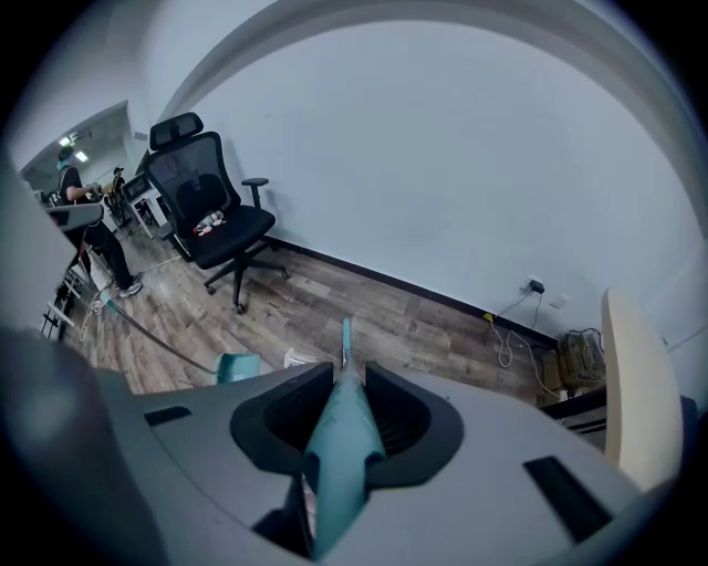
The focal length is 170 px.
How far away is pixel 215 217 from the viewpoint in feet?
2.868

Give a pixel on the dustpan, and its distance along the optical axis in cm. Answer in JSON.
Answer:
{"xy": [238, 366], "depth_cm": 72.8}

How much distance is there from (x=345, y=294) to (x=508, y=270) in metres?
0.925

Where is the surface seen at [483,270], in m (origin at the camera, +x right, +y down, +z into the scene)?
(0.666, -0.058, 0.718)

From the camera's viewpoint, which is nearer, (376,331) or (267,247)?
(376,331)

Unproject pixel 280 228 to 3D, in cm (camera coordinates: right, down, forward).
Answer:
(-57.4, -42.4, 122.7)

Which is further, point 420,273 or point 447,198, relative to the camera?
point 420,273

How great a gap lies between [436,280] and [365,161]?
72.7cm

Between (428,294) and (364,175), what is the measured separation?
783mm

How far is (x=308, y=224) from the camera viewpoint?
1069mm

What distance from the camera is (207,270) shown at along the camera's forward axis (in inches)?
47.64

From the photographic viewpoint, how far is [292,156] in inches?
29.35

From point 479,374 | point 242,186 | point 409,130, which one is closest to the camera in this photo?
point 409,130

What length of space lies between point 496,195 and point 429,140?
32.5cm

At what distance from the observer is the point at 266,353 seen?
80.0 cm

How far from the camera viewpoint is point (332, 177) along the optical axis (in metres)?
0.753

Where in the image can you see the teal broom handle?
(336, 442)

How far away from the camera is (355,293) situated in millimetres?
1071

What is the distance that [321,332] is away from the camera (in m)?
0.892
